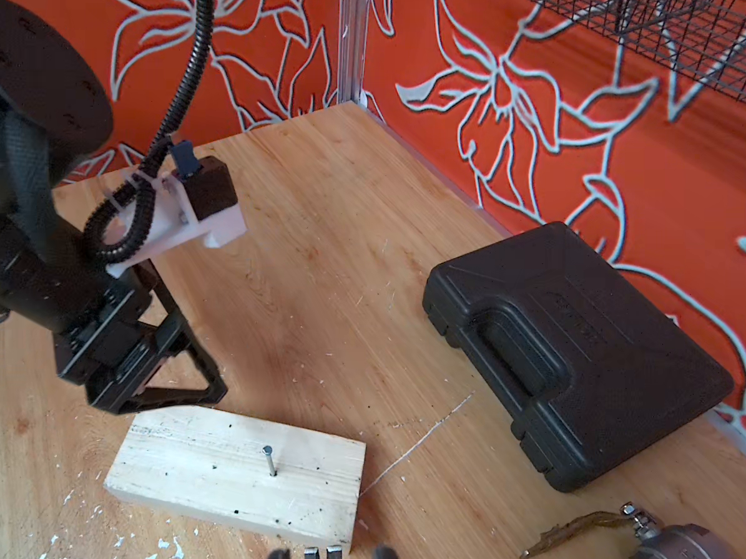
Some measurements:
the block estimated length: 20.6cm.
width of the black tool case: 23.0cm.
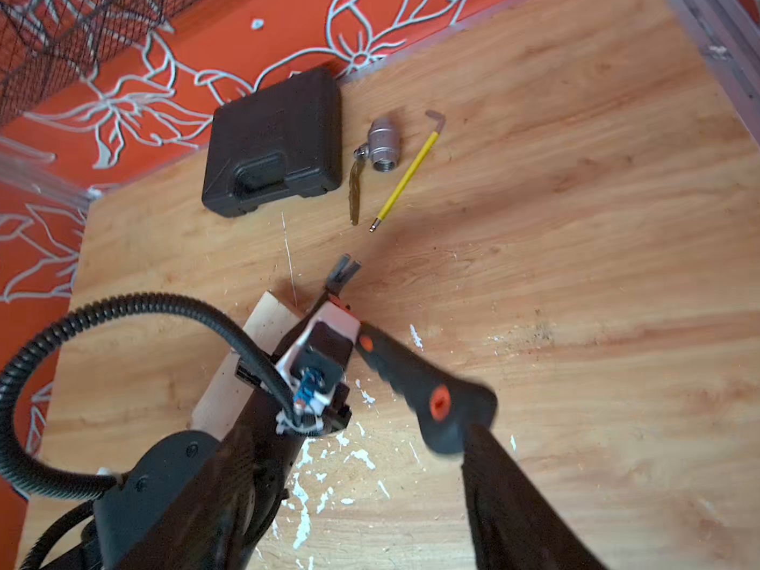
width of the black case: 23.5cm.
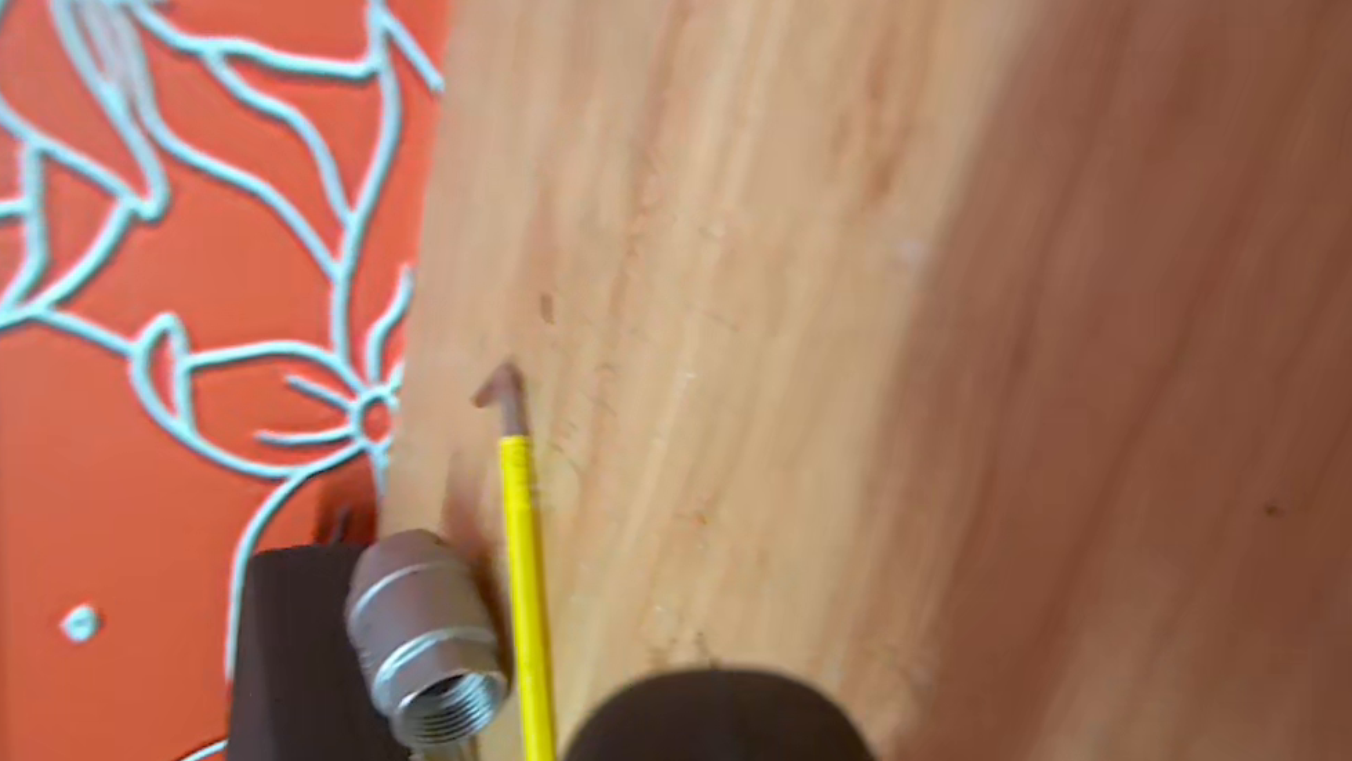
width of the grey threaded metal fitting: 4.5cm.
